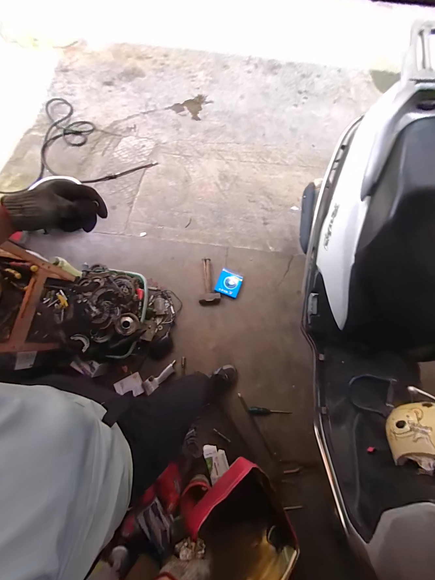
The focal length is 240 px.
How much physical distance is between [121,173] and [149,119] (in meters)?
0.73

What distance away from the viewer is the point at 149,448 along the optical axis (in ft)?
1.67

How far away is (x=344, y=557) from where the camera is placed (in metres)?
1.02

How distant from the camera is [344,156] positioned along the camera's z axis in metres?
0.96

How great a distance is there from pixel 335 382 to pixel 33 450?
43.20 inches

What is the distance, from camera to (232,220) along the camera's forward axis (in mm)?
1623

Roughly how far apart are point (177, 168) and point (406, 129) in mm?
1476

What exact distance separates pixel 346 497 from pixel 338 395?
1.140 feet

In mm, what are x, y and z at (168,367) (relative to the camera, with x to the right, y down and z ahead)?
(-274, 431, 1316)

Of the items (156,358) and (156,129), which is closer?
(156,358)

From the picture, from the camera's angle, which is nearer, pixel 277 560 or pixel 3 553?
pixel 3 553

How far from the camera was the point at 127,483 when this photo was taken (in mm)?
469

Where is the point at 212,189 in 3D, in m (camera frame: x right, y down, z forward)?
(-0.037, -0.737, 1.739)

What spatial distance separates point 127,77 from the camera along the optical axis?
84.56 inches

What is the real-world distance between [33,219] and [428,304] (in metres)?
1.05

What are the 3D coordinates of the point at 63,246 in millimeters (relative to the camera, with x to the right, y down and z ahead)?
(-973, -272, 1497)

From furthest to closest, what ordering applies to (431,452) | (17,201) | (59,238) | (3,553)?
1. (59,238)
2. (431,452)
3. (17,201)
4. (3,553)

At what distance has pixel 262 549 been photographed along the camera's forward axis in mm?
684

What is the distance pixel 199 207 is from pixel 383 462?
1573 mm

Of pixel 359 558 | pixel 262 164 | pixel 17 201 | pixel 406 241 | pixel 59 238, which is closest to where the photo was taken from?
pixel 17 201

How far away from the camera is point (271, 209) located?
5.501 ft

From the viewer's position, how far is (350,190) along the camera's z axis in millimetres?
848
